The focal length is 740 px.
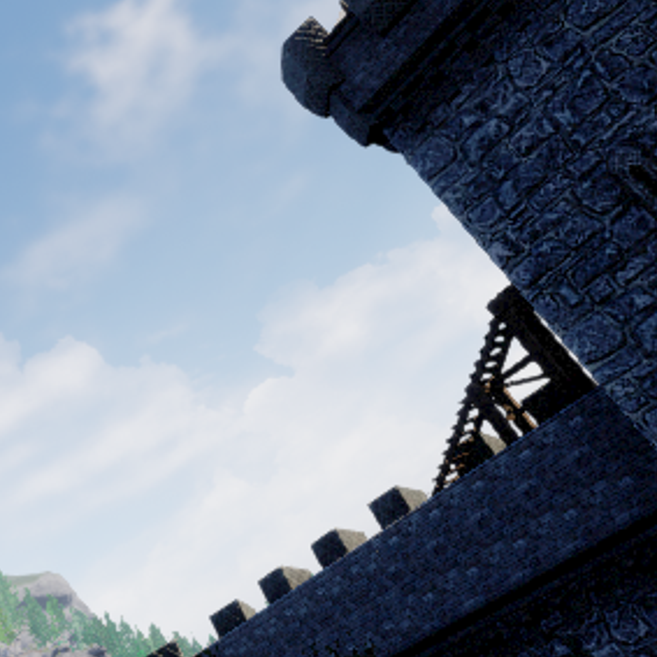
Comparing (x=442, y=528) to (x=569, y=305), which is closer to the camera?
(x=569, y=305)

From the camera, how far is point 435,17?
1663cm

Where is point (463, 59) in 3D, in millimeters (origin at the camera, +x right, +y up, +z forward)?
(2988, 6219, 16919)

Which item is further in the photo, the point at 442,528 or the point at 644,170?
the point at 442,528

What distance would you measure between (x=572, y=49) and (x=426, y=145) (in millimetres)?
3593

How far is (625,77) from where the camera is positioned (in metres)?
15.4

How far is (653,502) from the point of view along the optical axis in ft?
62.9

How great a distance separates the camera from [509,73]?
16.5m

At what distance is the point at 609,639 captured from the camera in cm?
2048

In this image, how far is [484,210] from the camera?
17070mm

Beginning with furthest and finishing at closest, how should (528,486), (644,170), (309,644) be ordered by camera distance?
(309,644), (528,486), (644,170)

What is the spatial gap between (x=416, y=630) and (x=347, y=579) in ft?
7.04

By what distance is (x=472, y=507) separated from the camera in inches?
838

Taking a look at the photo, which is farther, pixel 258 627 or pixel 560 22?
pixel 258 627

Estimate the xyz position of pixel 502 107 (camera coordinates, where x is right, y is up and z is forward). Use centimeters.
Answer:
(368, 494, 1662)

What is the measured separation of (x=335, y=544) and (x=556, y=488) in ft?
34.7

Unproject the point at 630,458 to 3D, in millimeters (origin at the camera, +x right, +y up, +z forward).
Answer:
(6366, -2492, 19270)

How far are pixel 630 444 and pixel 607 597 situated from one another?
3643mm

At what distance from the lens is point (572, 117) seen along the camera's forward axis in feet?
52.4

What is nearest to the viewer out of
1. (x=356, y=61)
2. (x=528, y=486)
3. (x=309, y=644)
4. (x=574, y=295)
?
(x=574, y=295)

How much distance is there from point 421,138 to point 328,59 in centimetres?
308

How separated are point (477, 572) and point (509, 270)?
27.4ft

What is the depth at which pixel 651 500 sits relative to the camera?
755 inches
